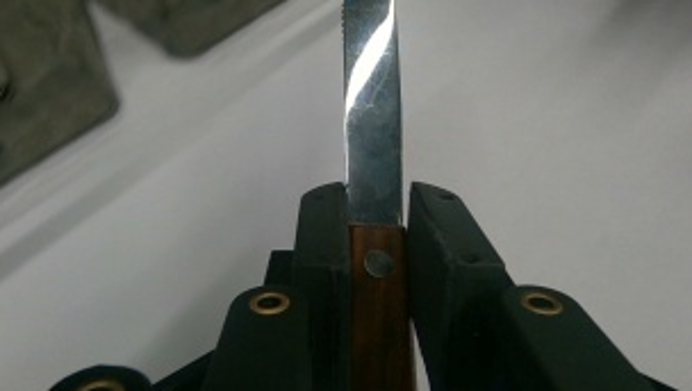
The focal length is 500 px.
(1) distance from camera to pixel x=681, y=19?
Solution: Around 0.273 metres
(2) From pixel x=681, y=19, how far is pixel x=597, y=142?
Solution: Around 0.122 metres
(3) What depth would a depth sensor at the camera report for pixel x=169, y=28?
Solution: Around 0.200 metres
(4) Checking: how far is pixel x=64, y=173 from my camera right now?
Solution: Around 0.175 metres
(5) Judging by depth only, is pixel x=272, y=292 nearer to the viewer than pixel x=640, y=155?
Solution: Yes
